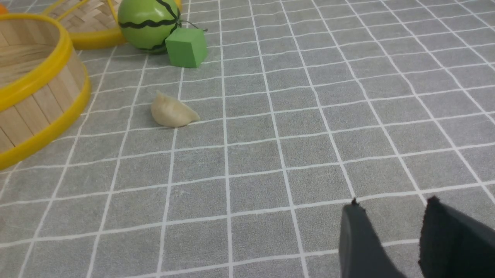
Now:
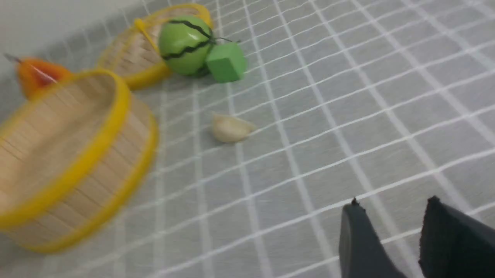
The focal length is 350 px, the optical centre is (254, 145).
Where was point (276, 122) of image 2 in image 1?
[221, 119]
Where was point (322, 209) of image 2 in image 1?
[240, 213]
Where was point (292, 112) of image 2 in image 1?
[239, 112]
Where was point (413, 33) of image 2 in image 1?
[372, 71]
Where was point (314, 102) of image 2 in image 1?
[264, 109]
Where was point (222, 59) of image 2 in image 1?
[183, 42]
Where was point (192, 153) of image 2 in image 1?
[121, 126]
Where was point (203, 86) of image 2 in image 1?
[155, 64]
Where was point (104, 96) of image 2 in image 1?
[42, 44]
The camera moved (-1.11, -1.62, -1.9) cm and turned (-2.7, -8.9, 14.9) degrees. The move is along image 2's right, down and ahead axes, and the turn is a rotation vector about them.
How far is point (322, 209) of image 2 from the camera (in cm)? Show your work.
In image 1: (240, 213)
Lens distortion: small
Corrected for the turn = (240, 213) rotated by (2.7, 8.9, -14.9) degrees = (310, 191)
Disparity in y = 191 - 209 = -18 px
Pixels from centre = 191 - 145 = 46 px
Depth = (focal length * move down - pixels from centre * move ahead) / disparity = (350 * (-1.62) - 46 * (-1.9)) / (-18) = (-567 - (-87.4)) / (-18) = -479.6 / (-18) = 26.6 cm
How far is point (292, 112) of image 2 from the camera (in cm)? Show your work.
In image 1: (239, 112)
Lens distortion: small
Corrected for the turn = (239, 112) rotated by (2.7, 8.9, -14.9) degrees = (283, 93)
Disparity in y = 93 - 112 = -19 px
Pixels from centre = 93 - 145 = -52 px
Depth = (focal length * move down - pixels from centre * move ahead) / disparity = (350 * (-1.62) - (-52) * (-1.9)) / (-19) = (-567 - 98.8) / (-19) = -665.8 / (-19) = 35.0 cm
